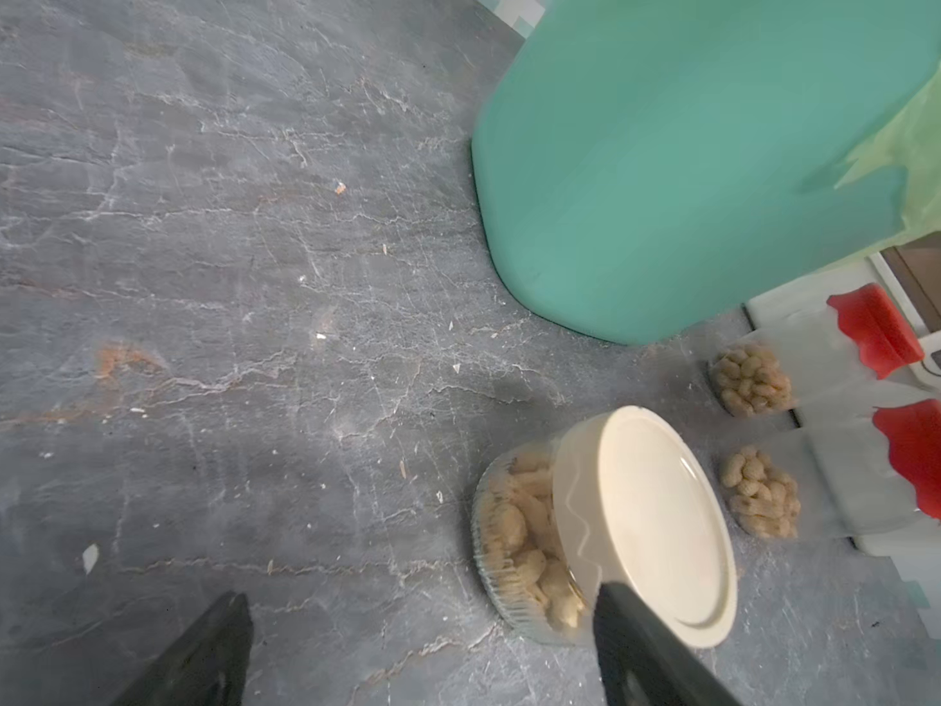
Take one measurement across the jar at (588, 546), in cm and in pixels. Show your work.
Real size ~ 9.7 cm
Edge pixels: (480, 575), (721, 512)
Size in pixels = sqrt((721 - 480)**2 + (575 - 512)**2) = 249 px
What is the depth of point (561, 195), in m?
0.234
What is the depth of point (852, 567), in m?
0.433
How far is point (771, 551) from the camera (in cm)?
35.0
